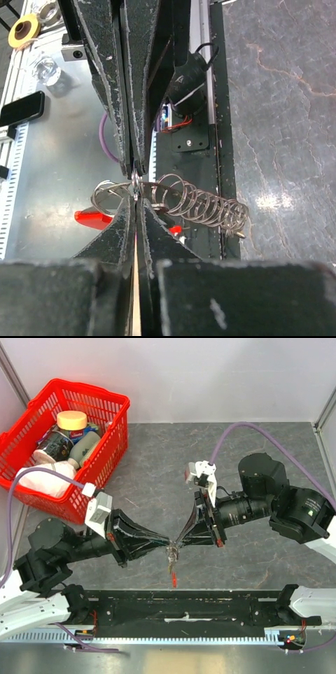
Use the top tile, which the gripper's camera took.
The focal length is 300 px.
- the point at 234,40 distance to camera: 620 mm.
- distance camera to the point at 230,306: 32 mm.
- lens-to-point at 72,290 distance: 32 mm.
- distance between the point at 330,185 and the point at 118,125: 429 mm.
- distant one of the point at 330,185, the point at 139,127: The point at 330,185.
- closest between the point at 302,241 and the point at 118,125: The point at 118,125.
